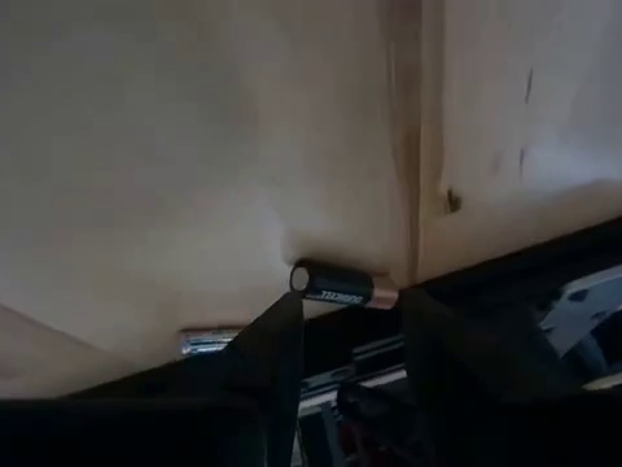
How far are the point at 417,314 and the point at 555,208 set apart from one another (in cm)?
10.8

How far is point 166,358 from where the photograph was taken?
19.6 centimetres

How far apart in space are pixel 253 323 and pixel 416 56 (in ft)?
0.222

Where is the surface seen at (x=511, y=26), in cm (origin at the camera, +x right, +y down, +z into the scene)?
(4.4, -4.5, 9.3)

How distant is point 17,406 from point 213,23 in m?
0.068

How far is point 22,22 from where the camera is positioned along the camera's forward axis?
2.74 inches

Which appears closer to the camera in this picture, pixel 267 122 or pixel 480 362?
pixel 480 362

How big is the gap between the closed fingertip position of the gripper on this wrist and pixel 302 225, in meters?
0.036

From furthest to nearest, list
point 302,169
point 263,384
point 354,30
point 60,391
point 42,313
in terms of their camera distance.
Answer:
1. point 60,391
2. point 42,313
3. point 302,169
4. point 354,30
5. point 263,384

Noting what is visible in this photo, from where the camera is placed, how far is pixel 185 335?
17.9 cm

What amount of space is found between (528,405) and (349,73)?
0.236ft

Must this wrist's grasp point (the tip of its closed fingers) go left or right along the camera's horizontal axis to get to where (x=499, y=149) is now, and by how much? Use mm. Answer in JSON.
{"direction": "right", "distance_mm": 48}

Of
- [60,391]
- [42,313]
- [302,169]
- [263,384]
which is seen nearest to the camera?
[263,384]

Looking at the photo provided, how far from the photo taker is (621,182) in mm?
161

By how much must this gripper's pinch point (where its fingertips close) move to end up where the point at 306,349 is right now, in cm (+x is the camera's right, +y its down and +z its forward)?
(-1.1, 3.5, 8.9)

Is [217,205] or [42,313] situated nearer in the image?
[217,205]

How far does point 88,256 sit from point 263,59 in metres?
0.079

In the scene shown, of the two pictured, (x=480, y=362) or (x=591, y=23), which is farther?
(x=591, y=23)

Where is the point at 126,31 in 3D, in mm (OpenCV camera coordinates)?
(-33, -36, 75)

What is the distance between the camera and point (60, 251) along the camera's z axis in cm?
11.8

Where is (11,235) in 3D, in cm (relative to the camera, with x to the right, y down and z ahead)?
(-7.8, 0.1, 10.9)

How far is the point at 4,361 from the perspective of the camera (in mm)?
162

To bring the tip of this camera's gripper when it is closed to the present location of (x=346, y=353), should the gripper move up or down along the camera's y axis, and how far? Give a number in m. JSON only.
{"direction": "down", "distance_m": 0.036}

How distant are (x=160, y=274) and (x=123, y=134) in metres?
0.059

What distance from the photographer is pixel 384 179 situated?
127mm

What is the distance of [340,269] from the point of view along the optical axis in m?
0.163

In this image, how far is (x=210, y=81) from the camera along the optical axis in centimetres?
8.7
